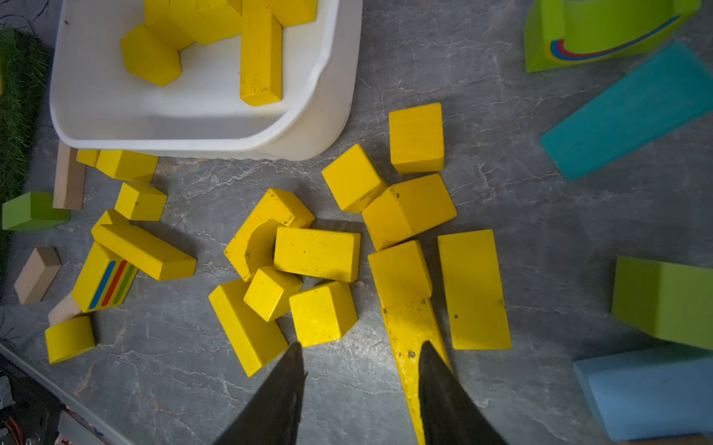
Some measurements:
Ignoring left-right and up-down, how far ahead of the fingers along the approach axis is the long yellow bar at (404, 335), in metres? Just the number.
0.042
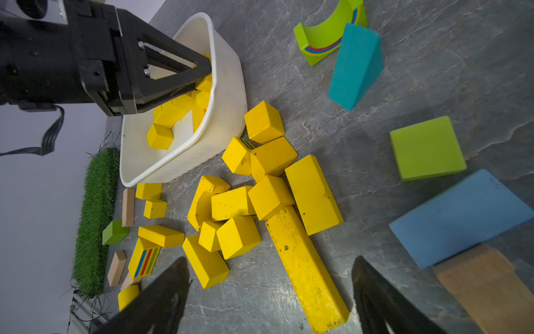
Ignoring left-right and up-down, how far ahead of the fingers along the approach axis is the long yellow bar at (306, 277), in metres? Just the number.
0.037
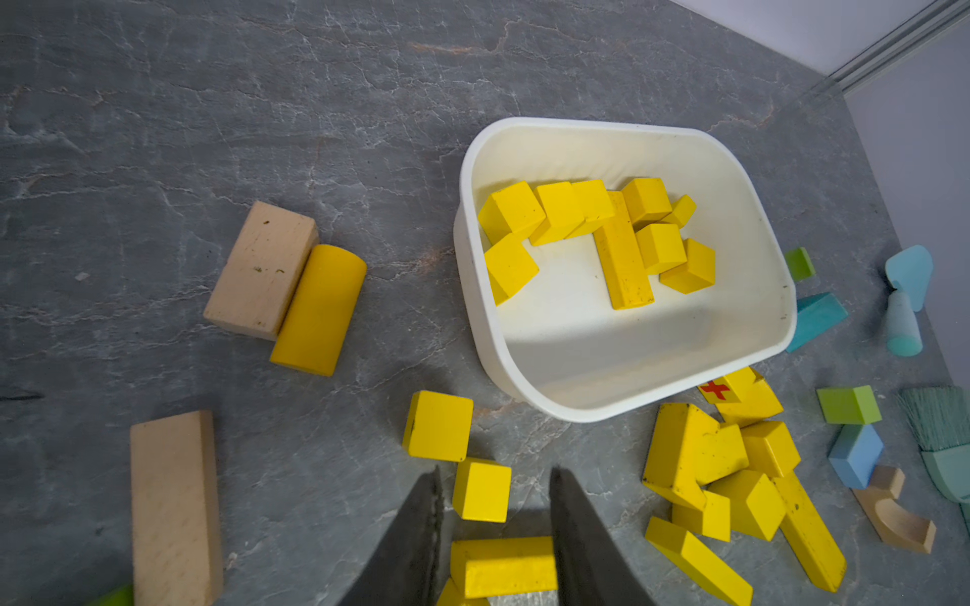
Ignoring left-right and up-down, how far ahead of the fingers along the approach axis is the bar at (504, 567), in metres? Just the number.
0.032
